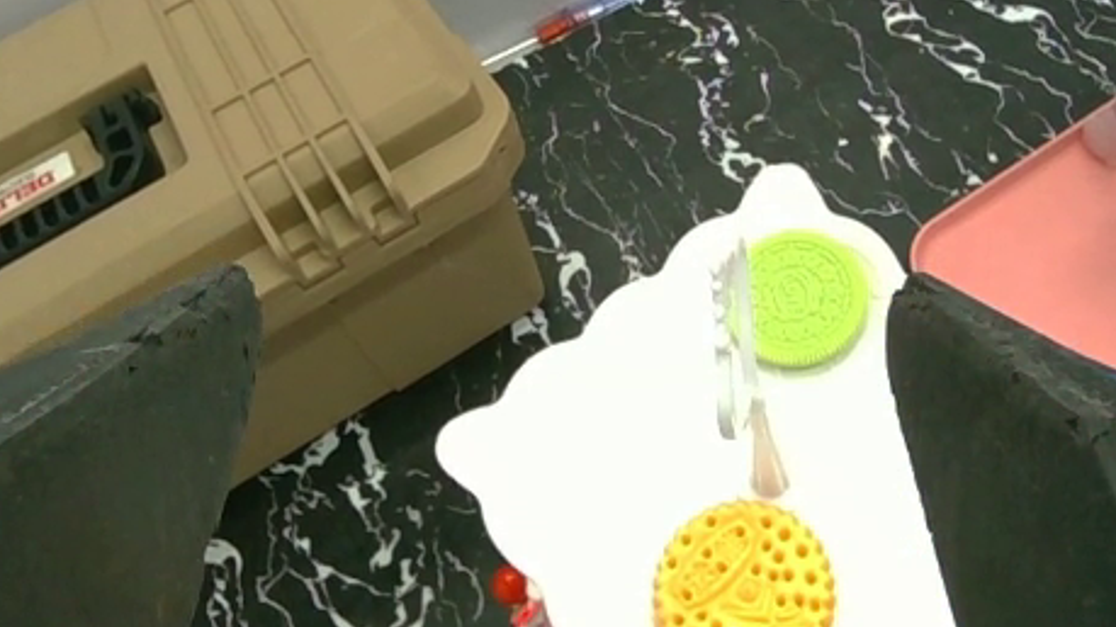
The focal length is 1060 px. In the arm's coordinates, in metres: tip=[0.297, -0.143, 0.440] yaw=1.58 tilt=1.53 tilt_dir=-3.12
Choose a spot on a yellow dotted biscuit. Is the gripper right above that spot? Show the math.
Yellow dotted biscuit: pixel (745, 582)
Going straight down, the gripper lands at: (682, 596)
Gap right in the picture ~ 0.017 m
Gap up in the picture ~ 0.002 m
Picture right, in the arm's axes = (cos(yaw), sin(yaw)) = (cos(1.58), sin(1.58)) = (-0.009, 1.000)
Picture up, in the arm's axes = (-sin(yaw), cos(yaw)) = (-1.000, -0.009)
Move = gap right * picture right + gap up * picture up = 0.017 * (-0.009, 1.000) + 0.002 * (-1.000, -0.009) = (-0.002, 0.017) m
New position = tip + move = (0.297, -0.143) + (-0.002, 0.017) = (0.295, -0.126) m
Length of the move = sqrt((-0.002)**2 + 0.017**2) = 0.017 m
Lined up (within 0.02 m)? 0.017 < 0.02, so yes
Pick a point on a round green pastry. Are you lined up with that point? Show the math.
Round green pastry: pixel (808, 278)
Going straight down, the gripper lands at: (682, 596)
Gap right in the picture ~ 0.044 m
Gap up in the picture ~ 0.091 m
Picture right, in the arm's axes = (cos(yaw), sin(yaw)) = (cos(1.58), sin(1.58)) = (-0.009, 1.000)
Picture up, in the arm's axes = (-sin(yaw), cos(yaw)) = (-1.000, -0.009)
Move = gap right * picture right + gap up * picture up = 0.044 * (-0.009, 1.000) + 0.091 * (-1.000, -0.009) = (-0.091, 0.043) m
New position = tip + move = (0.297, -0.143) + (-0.091, 0.043) = (0.206, -0.100) m
Length of the move = sqrt((-0.091)**2 + 0.043**2) = 0.101 m
Lined up (within 0.02 m)? 0.101 >= 0.02, so no
